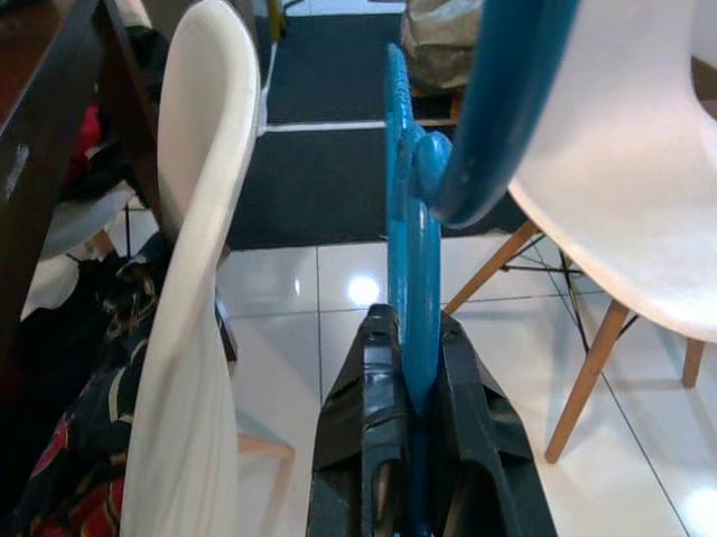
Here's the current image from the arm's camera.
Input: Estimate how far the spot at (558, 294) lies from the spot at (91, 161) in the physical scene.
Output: Roughly 97.5 cm.
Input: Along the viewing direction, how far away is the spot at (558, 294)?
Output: The spot at (558, 294) sits about 106.3 cm away.
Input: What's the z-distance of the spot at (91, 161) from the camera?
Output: That's 66.3 cm.
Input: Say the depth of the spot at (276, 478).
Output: It's about 79.3 cm away.
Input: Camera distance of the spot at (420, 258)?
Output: I'd estimate 7.0 cm.
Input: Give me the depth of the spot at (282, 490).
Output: 78.2 cm, roughly.
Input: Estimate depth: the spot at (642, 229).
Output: Roughly 60.7 cm from the viewpoint.
